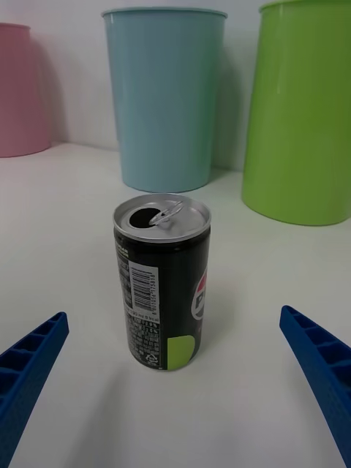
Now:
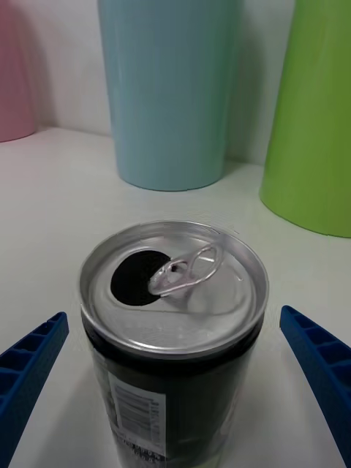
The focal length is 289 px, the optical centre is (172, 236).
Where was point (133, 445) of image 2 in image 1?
[141, 321]
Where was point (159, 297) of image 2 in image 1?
[154, 225]
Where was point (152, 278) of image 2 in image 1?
[151, 220]
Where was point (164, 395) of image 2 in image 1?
[157, 268]
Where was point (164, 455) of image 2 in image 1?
[159, 322]
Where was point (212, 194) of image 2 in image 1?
[201, 195]
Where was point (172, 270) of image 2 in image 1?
[162, 215]
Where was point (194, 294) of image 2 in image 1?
[172, 224]
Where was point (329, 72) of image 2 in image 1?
[280, 99]
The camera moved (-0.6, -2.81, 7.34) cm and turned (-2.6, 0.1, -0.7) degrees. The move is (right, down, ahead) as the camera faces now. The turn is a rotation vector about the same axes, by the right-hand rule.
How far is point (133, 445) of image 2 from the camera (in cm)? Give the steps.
Match in image 1: (141, 321)
Lens distortion: too large to triangulate
Estimated depth ≈ 9.4 cm
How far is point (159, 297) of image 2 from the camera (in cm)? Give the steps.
Match in image 1: (154, 225)
Lens distortion: small
Without the rotation = (154, 225) rotated by (2.6, -0.1, 0.7) degrees = (154, 212)
Parallax in y = 212 − 297 = -85 px
Pixels from centre = 212 − 236 = -24 px
Depth = (focal length × move down − pixels from centre × move ahead) ÷ parallax = (289 × (-2.81) − (-24) × 7.34) ÷ (-85) = (-812.09 − (-176.16)) ÷ (-85) = -635.93 ÷ (-85) = 7.5 cm
